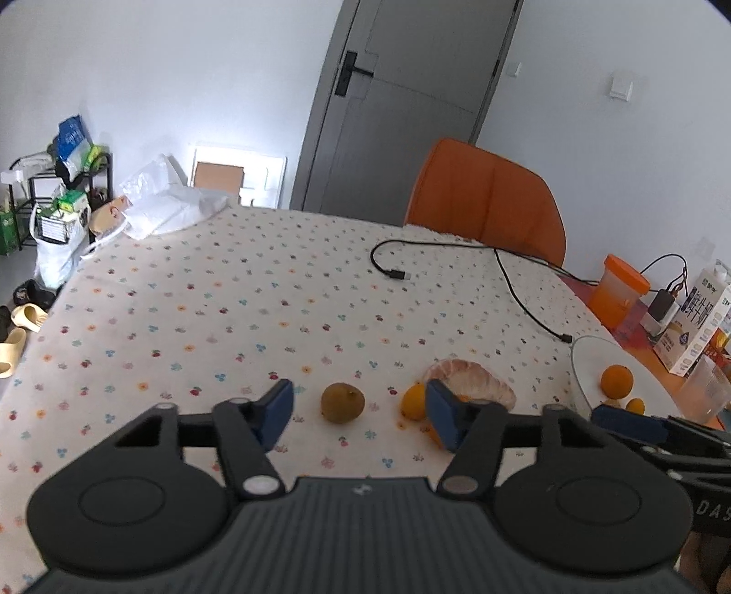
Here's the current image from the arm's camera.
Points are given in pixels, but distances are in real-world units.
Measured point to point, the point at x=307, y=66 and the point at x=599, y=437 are 167.1 cm apart.
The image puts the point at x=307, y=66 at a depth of 126.5 cm.
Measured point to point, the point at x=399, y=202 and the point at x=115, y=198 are 155.9 cm apart.
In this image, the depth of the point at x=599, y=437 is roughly 6.9 cm.
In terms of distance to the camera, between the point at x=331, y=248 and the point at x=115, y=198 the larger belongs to the point at x=115, y=198.
